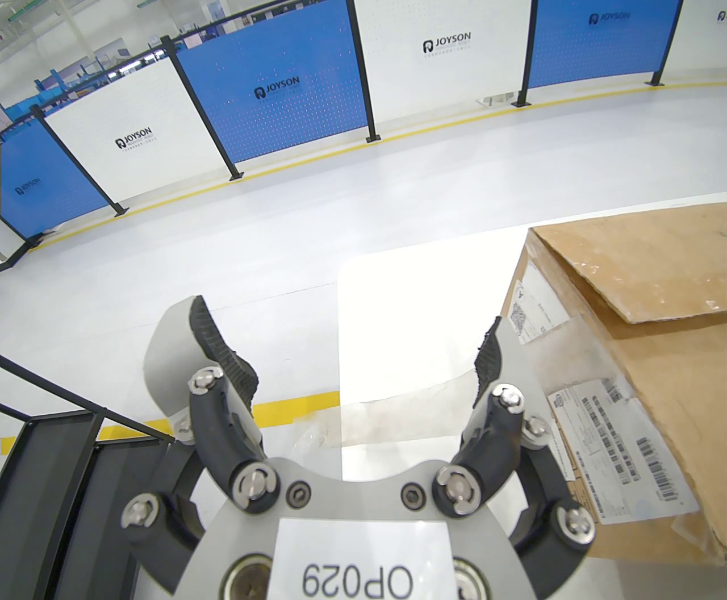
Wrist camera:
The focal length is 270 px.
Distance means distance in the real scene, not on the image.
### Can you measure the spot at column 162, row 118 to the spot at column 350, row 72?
Around 1.639 meters.

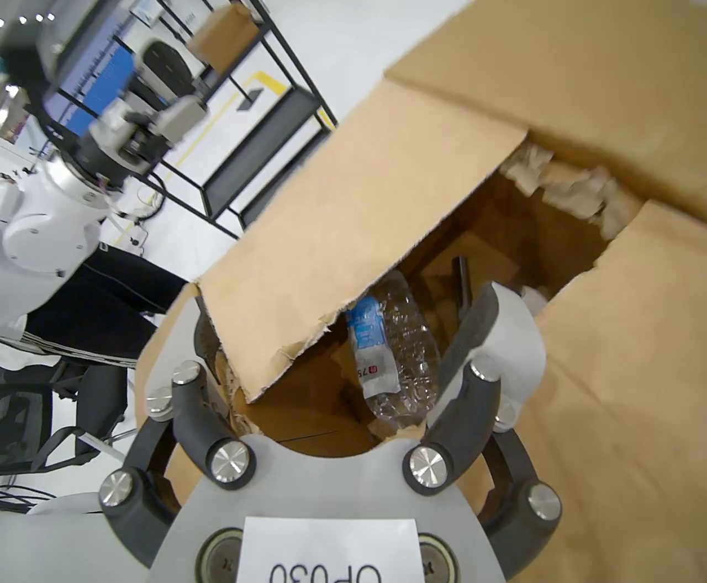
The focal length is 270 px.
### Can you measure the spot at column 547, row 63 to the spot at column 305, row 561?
Around 0.236 meters.

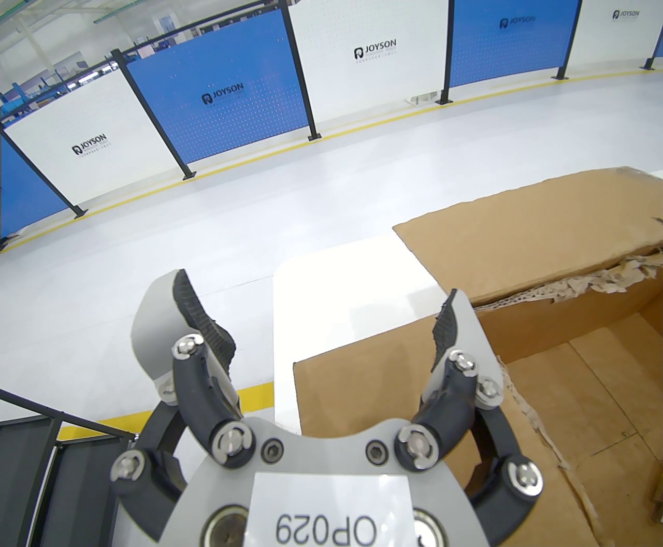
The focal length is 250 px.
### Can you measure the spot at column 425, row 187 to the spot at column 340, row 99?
Around 1.440 meters.

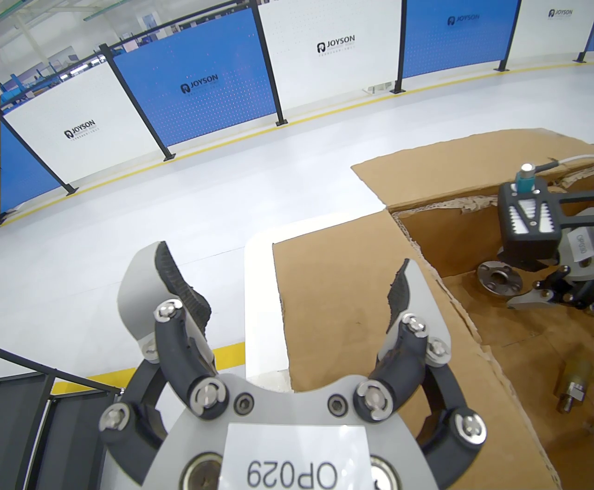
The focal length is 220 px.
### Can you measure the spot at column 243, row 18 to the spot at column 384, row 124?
Around 1.592 meters.

